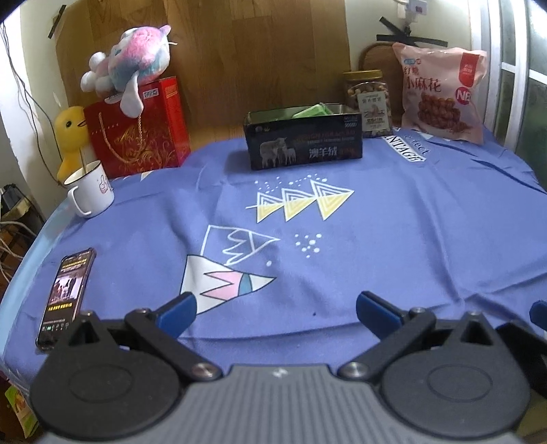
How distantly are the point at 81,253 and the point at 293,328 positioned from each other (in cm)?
33.2

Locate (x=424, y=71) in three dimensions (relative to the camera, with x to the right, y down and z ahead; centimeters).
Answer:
(33.1, -37.8, 42.6)

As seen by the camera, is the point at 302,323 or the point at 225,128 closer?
the point at 302,323

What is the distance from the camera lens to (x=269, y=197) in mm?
363

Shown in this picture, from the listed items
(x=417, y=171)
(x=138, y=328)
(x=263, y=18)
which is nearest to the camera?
(x=138, y=328)

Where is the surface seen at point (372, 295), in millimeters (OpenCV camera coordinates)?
(48, 32, 124)

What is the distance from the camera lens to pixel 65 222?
39.5cm

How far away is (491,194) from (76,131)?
839mm

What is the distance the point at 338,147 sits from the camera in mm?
423

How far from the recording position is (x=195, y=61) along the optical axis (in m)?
0.469

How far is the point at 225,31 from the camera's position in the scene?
16.91 inches

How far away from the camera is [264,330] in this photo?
0.209 metres

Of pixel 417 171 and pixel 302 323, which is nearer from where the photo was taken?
pixel 302 323

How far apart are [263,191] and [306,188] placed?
65 millimetres

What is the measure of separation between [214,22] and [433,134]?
57.9cm

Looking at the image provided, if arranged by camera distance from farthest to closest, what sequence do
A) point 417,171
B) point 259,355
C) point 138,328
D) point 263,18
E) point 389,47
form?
1. point 389,47
2. point 263,18
3. point 417,171
4. point 259,355
5. point 138,328

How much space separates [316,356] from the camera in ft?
0.610

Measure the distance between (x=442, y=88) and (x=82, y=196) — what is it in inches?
30.56

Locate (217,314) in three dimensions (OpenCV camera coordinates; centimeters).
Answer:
(-5.9, 7.4, 22.5)

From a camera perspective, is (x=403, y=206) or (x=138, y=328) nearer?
(x=138, y=328)

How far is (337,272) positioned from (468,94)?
523mm

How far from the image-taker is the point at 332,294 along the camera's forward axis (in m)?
0.228

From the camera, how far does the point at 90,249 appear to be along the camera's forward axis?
1.001 ft
